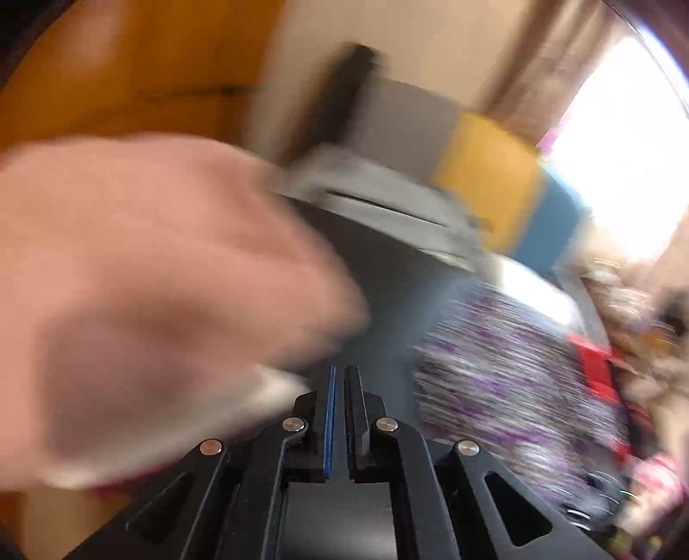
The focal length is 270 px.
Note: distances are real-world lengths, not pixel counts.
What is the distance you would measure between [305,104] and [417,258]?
36.62 inches

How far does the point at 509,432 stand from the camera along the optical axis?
303 millimetres

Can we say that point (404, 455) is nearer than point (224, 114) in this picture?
Yes

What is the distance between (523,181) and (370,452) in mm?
1139

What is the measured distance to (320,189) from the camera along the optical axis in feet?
2.359

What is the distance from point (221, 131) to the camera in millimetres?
863

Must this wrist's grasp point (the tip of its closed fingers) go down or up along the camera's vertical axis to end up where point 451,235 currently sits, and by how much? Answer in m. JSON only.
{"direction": "up", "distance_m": 0.233}

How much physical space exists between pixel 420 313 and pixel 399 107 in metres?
0.823

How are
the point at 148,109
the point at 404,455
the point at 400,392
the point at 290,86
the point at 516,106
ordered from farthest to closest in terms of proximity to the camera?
the point at 290,86 → the point at 516,106 → the point at 148,109 → the point at 400,392 → the point at 404,455

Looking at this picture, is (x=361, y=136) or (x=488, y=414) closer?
(x=488, y=414)

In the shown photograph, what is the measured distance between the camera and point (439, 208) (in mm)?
794

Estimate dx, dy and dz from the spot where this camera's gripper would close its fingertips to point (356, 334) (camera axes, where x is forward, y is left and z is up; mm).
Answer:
(228, -26, -14)

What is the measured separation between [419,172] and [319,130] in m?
0.422

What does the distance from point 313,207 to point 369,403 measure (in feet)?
1.700

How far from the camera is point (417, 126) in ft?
2.606

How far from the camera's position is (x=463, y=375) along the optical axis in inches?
13.99

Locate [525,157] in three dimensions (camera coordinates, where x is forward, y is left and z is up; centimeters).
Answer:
(74.1, -74.4, 56.0)

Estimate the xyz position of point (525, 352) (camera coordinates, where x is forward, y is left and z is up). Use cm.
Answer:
(43.7, -38.4, -10.8)

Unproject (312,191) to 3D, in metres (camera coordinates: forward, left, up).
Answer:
(0.702, 0.071, 0.305)

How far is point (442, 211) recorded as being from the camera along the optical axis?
2.601 feet

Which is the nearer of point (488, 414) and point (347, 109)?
point (488, 414)

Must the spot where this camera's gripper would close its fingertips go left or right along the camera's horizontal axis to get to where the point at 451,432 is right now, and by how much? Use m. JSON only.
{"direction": "right", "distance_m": 0.146}

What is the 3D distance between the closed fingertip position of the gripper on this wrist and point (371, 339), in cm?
23.4

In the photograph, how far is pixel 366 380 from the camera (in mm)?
314

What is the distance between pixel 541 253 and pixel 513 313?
2.240 feet

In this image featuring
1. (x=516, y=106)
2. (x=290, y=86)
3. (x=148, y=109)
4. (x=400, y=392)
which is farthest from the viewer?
(x=290, y=86)

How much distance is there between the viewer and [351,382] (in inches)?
4.21
